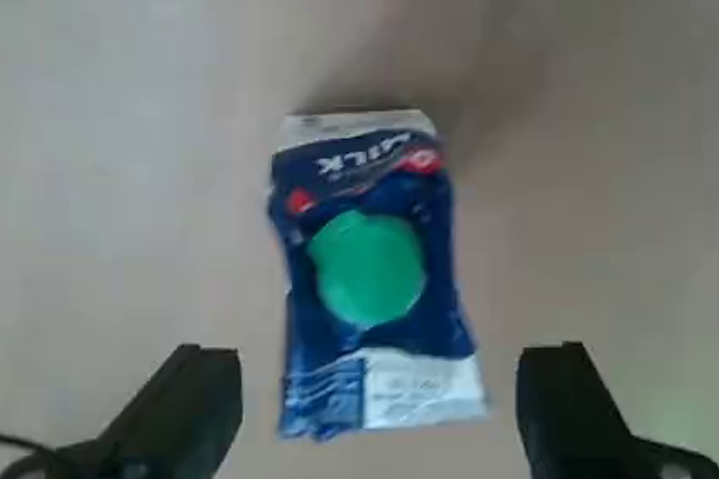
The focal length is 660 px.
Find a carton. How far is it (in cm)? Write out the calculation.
Location: (328, 356)
Edges: (289, 278), (455, 270)
Apparent size = √((455 − 289)² + (278 − 270)²) = 166 px
Actual size ≈ 5.0 cm
Depth = focal length × actual size ÷ apparent size = 660 × 5.0 ÷ 166 = 19.9 cm
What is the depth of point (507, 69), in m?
0.379
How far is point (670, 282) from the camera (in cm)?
42.9
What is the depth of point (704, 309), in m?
0.437
